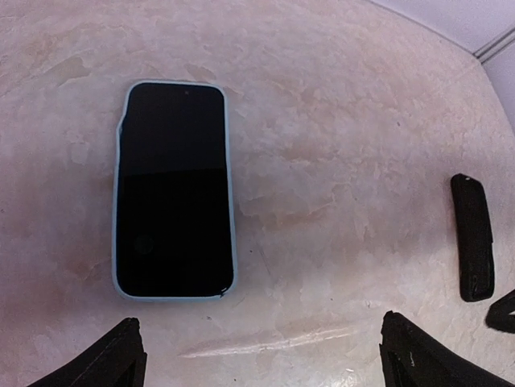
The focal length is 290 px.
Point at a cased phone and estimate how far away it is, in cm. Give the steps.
Location: (173, 189)
Edge pixels: (113, 190), (231, 190)
Apparent size = 231 − 113 = 118 px
Actual size ≈ 7.5 cm
Depth = focal length × actual size / apparent size = 290 × 7.5 / 118 = 18.4 cm
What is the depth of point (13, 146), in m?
0.15
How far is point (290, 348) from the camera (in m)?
0.18
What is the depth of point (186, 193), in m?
0.17
